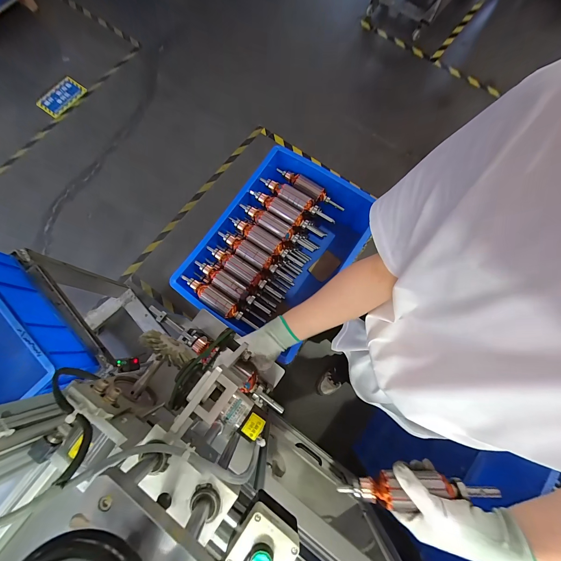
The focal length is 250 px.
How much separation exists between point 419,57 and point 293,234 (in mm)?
1766

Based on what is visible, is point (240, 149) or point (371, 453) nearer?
point (371, 453)

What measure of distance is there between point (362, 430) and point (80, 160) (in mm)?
2366

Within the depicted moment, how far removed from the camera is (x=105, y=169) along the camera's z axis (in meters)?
1.710

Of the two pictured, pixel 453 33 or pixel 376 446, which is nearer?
pixel 376 446

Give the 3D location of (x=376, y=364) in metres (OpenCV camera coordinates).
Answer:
(0.153, 0.134, 0.407)

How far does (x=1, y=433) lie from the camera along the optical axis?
0.280 m

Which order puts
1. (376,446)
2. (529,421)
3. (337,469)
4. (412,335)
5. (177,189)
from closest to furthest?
(529,421), (412,335), (337,469), (376,446), (177,189)

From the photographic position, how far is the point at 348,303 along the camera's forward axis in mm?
434

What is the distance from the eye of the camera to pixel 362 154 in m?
2.023

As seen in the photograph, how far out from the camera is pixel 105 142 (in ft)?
5.443

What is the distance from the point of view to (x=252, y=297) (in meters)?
0.613

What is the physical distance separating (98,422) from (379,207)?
43.2 centimetres

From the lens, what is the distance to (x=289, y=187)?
0.666 metres

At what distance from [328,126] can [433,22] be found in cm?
82.3

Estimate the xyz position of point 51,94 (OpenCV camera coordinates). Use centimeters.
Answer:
(-138.1, -112.0, 153.9)

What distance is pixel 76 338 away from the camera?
0.716m

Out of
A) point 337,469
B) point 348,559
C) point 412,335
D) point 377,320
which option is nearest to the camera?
point 412,335

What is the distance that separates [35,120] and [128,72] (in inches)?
24.89

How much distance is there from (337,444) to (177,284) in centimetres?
112.2

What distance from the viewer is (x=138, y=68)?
150.4 cm

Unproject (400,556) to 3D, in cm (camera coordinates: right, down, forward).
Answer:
(30.7, 70.8, 65.3)

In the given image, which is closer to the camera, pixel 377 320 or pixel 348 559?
pixel 377 320
